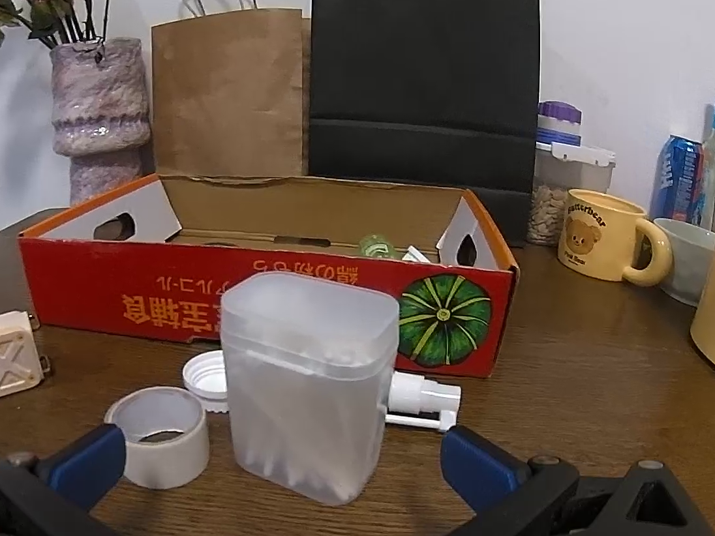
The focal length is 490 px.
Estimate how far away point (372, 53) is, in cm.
46.0
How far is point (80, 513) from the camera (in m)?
0.068
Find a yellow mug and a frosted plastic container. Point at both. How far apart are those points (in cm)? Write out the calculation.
Yellow mug: pixel (604, 227), depth ≈ 40.7 cm
Frosted plastic container: pixel (307, 348), depth ≈ 16.7 cm
Offset in the image plane ≈ 32.7 cm
Depth offset = 40.7 - 16.7 = 24.0 cm
Total distance = √(offset in the image plane² + depth offset²) = √(32.7² + 24.0²) = 40.6 cm
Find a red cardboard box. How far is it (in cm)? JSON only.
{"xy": [144, 259], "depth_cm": 28.8}
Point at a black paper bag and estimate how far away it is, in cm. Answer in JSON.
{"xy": [423, 51], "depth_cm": 44.7}
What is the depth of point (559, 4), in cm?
46.9
